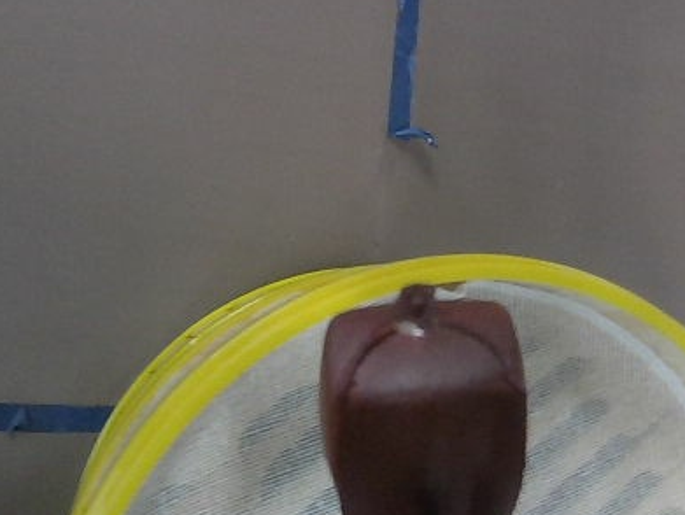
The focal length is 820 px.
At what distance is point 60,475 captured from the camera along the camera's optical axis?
1.018 feet

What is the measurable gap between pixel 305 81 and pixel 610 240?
0.510 feet

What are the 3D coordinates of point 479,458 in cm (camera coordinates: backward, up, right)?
(-14.7, -3.6, 2.5)

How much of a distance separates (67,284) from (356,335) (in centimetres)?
19.3

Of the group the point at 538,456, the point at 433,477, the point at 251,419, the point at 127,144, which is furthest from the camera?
the point at 127,144

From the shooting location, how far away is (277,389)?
0.869 ft

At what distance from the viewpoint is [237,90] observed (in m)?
0.329

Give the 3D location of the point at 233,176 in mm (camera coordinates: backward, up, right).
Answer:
(-328, 32, -43)

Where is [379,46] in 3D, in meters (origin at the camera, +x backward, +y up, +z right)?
(-0.344, 0.088, 0.015)

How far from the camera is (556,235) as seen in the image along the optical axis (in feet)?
1.196

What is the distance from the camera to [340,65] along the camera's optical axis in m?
0.339

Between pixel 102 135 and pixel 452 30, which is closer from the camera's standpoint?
pixel 102 135

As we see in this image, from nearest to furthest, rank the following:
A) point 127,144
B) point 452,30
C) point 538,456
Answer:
1. point 538,456
2. point 127,144
3. point 452,30

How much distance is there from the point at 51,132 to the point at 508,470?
23.1 cm

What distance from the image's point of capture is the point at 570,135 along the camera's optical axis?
366 mm

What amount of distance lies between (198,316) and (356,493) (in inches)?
7.32

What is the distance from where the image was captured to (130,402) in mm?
306

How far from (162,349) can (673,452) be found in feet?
0.639

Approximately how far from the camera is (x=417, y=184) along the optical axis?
34.7cm

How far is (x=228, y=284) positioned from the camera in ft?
1.073

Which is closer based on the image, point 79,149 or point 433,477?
point 433,477

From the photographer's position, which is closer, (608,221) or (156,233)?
(156,233)

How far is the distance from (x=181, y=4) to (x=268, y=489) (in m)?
0.187
